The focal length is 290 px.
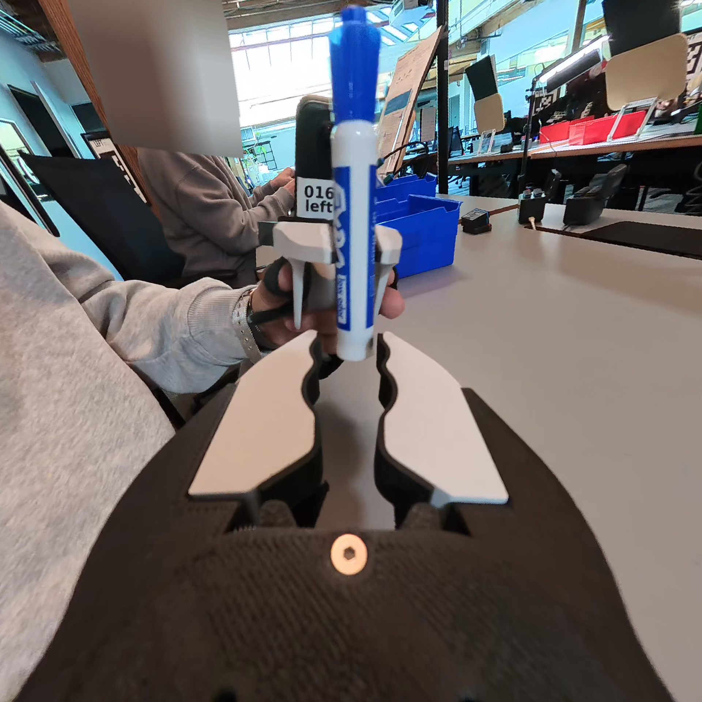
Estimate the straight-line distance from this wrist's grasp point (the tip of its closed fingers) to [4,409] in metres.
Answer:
0.27

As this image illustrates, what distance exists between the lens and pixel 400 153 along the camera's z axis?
106.2 cm

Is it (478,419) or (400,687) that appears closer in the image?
(400,687)

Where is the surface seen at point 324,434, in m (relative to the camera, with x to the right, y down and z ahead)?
(-0.023, 0.074, 0.260)

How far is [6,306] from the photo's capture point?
0.821ft

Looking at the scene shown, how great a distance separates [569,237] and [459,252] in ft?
0.62

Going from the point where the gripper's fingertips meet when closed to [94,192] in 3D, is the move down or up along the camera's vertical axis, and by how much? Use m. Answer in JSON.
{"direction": "up", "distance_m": 0.498}

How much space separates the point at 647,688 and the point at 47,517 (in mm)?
298

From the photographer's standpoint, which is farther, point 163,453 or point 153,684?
point 163,453

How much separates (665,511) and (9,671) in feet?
1.17

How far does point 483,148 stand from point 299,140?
3063 mm

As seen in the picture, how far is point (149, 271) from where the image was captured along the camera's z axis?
100.5 centimetres

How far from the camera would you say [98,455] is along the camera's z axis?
24.0 centimetres

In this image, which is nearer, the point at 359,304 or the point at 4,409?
the point at 359,304

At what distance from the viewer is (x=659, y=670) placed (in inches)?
4.72

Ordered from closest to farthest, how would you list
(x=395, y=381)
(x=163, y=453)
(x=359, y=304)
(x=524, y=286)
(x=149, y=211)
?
(x=163, y=453) < (x=395, y=381) < (x=359, y=304) < (x=524, y=286) < (x=149, y=211)

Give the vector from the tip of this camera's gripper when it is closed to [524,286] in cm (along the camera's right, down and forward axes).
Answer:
(24.5, -8.4, 26.9)

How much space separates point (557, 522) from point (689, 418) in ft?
0.80

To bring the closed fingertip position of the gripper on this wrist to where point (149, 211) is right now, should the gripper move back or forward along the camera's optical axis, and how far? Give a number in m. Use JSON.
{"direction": "forward", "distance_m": 1.040}

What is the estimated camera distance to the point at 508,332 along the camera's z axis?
0.33 meters

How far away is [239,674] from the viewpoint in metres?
0.04

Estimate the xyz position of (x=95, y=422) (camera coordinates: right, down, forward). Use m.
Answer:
(-0.217, 0.061, 0.250)

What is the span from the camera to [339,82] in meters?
0.09

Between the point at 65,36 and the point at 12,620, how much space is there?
1965mm

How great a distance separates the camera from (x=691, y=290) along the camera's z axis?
0.33 metres

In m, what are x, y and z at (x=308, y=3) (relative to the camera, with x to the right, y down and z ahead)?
(-0.639, -5.214, 4.419)

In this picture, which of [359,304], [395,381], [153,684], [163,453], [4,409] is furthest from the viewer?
[4,409]
